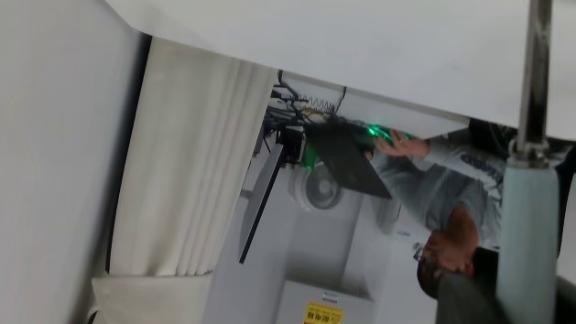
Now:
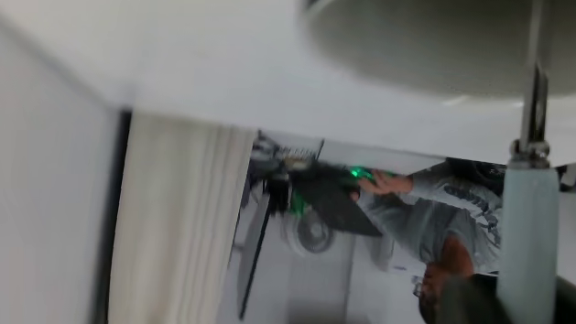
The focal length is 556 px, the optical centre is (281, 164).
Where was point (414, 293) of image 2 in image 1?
[414, 257]
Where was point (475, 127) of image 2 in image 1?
[510, 88]
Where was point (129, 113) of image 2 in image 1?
[149, 39]
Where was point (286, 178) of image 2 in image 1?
[300, 129]
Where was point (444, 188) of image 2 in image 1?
[461, 156]
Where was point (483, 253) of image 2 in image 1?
[491, 226]
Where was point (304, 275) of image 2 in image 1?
[307, 230]
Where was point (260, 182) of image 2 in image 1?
[274, 132]
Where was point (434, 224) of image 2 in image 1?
[444, 193]
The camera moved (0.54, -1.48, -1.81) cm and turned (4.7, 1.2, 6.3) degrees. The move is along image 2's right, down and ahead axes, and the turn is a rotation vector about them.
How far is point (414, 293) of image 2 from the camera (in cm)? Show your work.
Match in image 1: (414, 257)
Lens distortion: small
With the camera's turn undone = (414, 257) rotated by (-4.7, -1.2, -6.3) degrees = (416, 289)
Disparity in y = 289 - 293 = -4 px, too small to triangulate
Estimated depth ≈ 305.5 cm
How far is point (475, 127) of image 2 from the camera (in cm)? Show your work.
Match in image 1: (510, 88)
Lens distortion: small
With the camera's turn undone = (510, 88) rotated by (-4.7, -1.2, -6.3) degrees = (487, 111)
Disparity in y = 111 - 127 = -16 px
Pixels from centre = 111 - 164 = -53 px
Depth = (focal length × move down - pixels from centre × move ahead) / disparity = (556 × (-1.48) - (-53) × (-1.81)) / (-16) = (-822.88 - 95.93) / (-16) = -918.81 / (-16) = 57.4 cm
